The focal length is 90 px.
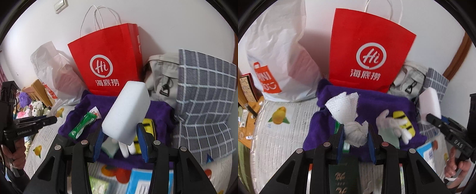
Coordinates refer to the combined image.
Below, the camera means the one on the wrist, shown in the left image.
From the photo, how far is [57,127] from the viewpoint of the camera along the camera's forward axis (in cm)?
33.9

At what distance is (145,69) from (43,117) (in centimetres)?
35.9

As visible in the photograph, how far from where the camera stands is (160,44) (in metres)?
0.269

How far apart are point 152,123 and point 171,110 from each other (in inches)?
2.62

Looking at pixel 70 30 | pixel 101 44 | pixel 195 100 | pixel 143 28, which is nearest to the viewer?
pixel 195 100

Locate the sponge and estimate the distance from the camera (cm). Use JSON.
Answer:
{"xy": [126, 112], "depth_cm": 10.3}

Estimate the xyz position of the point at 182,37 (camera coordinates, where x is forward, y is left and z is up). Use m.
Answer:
(0.211, -0.222, 0.231)

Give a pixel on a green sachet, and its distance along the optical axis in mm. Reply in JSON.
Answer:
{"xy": [82, 127], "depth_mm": 296}

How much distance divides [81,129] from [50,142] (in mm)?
192

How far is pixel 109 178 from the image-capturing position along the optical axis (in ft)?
0.584

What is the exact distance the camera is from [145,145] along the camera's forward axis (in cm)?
7.1

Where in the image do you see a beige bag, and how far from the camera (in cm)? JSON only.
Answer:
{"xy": [162, 79], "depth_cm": 25.9}

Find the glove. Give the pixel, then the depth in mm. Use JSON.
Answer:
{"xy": [126, 147], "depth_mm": 195}

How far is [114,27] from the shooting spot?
0.181 meters

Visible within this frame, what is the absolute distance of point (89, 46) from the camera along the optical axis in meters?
0.236

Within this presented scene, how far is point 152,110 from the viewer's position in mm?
284

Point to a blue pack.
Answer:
(141, 180)

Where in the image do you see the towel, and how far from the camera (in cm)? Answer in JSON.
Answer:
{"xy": [160, 110], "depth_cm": 26.0}

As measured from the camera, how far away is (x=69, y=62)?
423mm

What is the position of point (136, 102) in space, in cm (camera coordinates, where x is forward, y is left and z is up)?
(10.9, -1.9, -0.1)

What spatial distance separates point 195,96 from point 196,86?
25 mm

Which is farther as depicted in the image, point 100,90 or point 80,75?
point 80,75

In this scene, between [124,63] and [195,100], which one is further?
[124,63]
